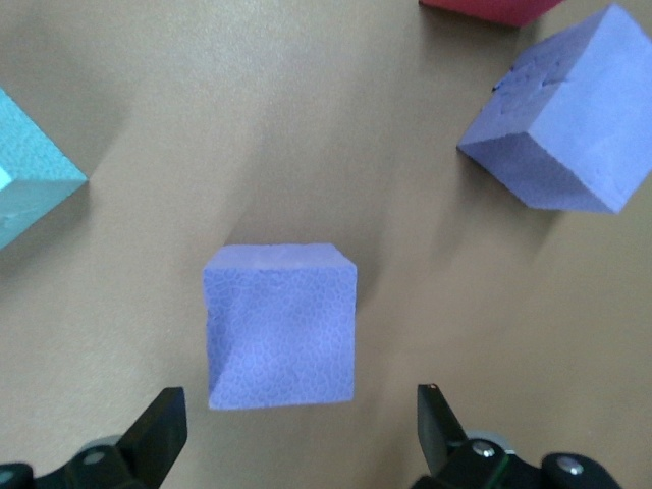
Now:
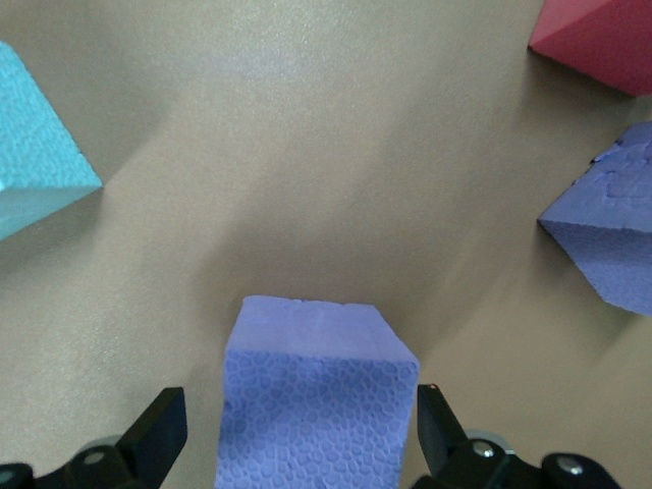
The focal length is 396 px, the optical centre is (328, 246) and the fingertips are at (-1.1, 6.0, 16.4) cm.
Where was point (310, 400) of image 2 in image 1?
[273, 303]
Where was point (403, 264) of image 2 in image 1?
[349, 203]
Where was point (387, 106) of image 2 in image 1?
[310, 73]
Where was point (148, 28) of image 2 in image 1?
[98, 42]
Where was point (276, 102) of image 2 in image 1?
[216, 85]
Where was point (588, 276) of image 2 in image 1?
[508, 186]
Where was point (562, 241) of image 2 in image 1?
[480, 160]
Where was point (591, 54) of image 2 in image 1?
out of view
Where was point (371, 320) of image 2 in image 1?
[326, 249]
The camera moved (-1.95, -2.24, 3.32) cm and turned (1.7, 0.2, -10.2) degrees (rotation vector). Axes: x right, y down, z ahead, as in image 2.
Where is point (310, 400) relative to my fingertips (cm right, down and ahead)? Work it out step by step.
Match in image 1: (273, 303)
Lens distortion: small
With the camera's turn undone = (273, 303) rotated by (-1.7, -0.2, 10.2) degrees = (261, 304)
Parallax in y = 304 - 400 = -96 px
Pixels from centre = 304 - 246 = 58 px
Depth = (focal length * move down - pixels from centre * move ahead) / parallax = (396 * (-2.24) - 58 * 3.32) / (-96) = (-887.04 - 192.56) / (-96) = -1079.6 / (-96) = 11.2 cm
Right of the camera = (x - centre x) * depth / focal length = (310 - 328) * 11.2 / 396 = -0.5 cm
Down from the camera = (y - centre y) * depth / focal length = (400 - 246) * 11.2 / 396 = 4.4 cm
Offset = (right, down, depth) - fingertips = (-0.5, 4.4, 11.2) - (-1.1, 6.0, 16.4) = (0.6, -1.6, -5.2) cm
Is that point where the fingertips would close? no
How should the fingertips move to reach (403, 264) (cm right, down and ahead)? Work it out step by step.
Match in image 1: (349, 203)
Lens distortion: small
With the camera's turn undone = (349, 203) rotated by (-1.7, -0.2, 10.2) degrees = (354, 219)
Parallax in x = 354 - 403 = -49 px
Pixels from centre = 354 - 328 = 26 px
Depth = (focal length * move right - pixels from centre * move ahead) / parallax = (396 * (-1.95) - 26 * 3.32) / (-49) = (-772.2 - 86.32) / (-49) = -858.52 / (-49) = 17.5 cm
Right of the camera = (x - centre x) * depth / focal length = (403 - 328) * 17.5 / 396 = 3.3 cm
Down from the camera = (y - centre y) * depth / focal length = (264 - 246) * 17.5 / 396 = 0.8 cm
Offset = (right, down, depth) - fingertips = (3.3, 0.8, 17.5) - (-1.1, 6.0, 16.4) = (4.4, -5.2, 1.1) cm
Is that point where the fingertips would close? no
